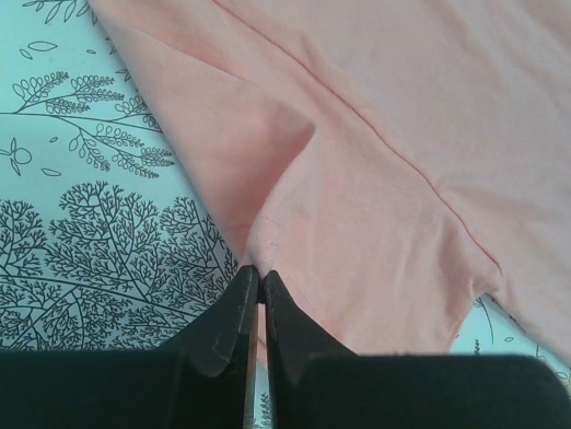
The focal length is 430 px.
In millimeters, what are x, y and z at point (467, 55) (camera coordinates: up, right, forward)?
(76, 87, 211)

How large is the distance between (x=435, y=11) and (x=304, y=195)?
10.7 centimetres

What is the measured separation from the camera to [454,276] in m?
0.216

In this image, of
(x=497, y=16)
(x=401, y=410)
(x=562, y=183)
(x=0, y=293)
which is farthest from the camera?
(x=562, y=183)

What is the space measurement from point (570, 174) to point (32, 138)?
263mm

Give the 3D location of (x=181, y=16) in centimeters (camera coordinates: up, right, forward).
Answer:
(7.5, -4.0, 16.2)

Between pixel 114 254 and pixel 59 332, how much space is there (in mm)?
36

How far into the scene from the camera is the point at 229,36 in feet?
0.555

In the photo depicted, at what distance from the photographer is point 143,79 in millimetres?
158

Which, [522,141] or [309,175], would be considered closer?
[309,175]

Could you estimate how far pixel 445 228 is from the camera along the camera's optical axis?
21.3 centimetres

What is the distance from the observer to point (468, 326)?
22.7cm

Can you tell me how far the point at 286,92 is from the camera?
0.591 ft

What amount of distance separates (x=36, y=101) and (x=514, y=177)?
22.3cm

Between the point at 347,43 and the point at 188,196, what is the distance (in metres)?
0.095

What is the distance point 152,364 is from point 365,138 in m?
0.175

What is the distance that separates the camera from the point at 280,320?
0.095 metres

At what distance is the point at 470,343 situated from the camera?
0.228 meters

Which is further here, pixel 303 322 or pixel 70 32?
pixel 70 32

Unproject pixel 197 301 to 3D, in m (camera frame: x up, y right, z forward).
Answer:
(-0.036, -0.036, 0.175)

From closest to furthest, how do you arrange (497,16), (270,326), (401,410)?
(401,410), (270,326), (497,16)

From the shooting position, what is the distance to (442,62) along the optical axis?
206 mm
